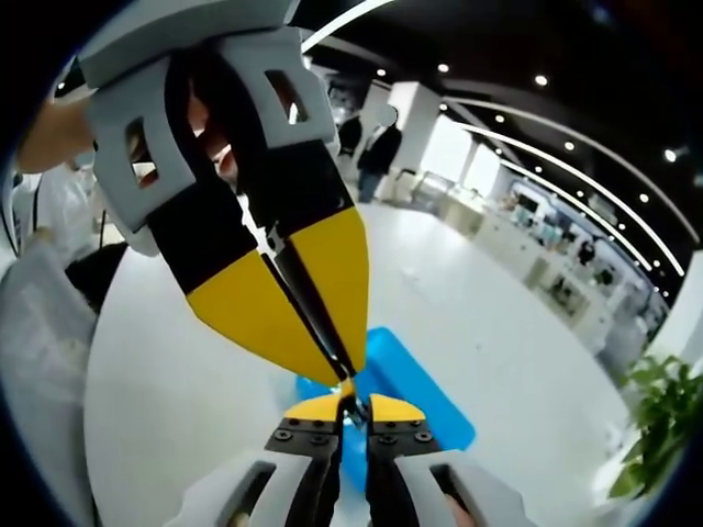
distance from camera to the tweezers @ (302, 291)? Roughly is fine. 65 mm
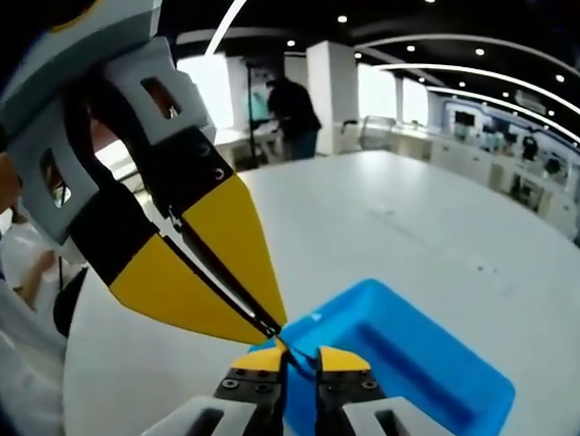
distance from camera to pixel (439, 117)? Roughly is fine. 3977 mm
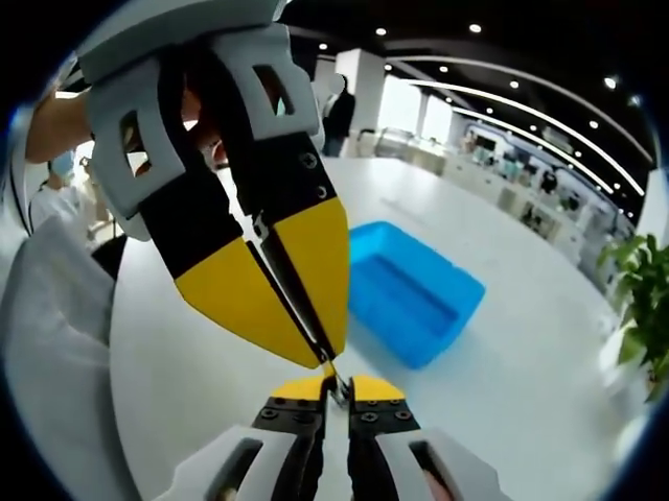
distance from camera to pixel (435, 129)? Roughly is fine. 4204 mm
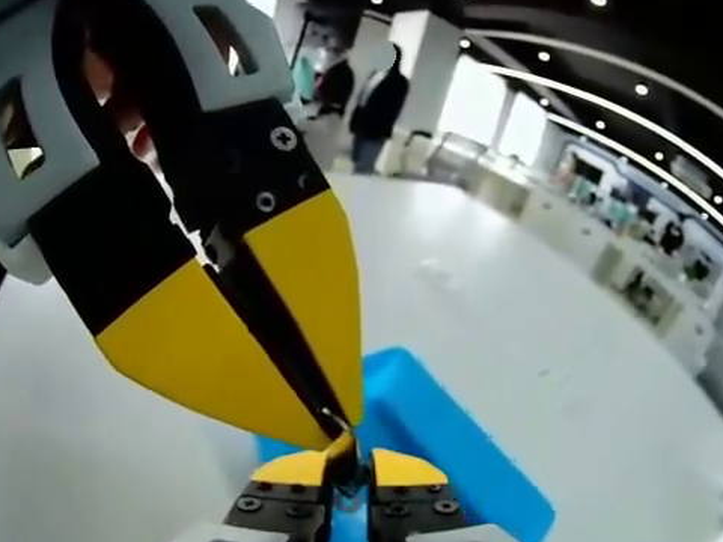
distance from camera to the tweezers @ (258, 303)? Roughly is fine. 58 mm
